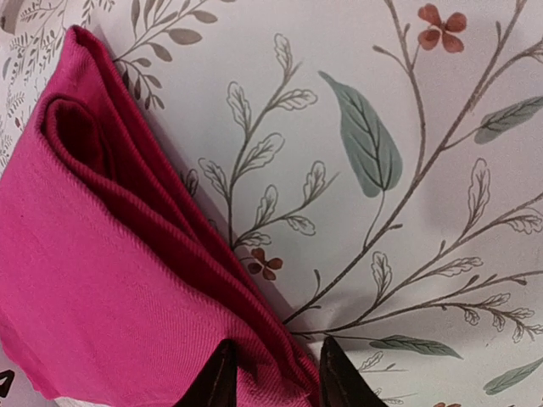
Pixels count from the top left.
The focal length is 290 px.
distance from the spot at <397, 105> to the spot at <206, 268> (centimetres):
7.1
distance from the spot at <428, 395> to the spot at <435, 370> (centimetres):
1.6
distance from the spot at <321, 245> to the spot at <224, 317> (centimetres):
3.8
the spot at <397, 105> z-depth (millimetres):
65
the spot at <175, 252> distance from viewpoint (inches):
3.3
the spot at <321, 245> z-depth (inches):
3.3
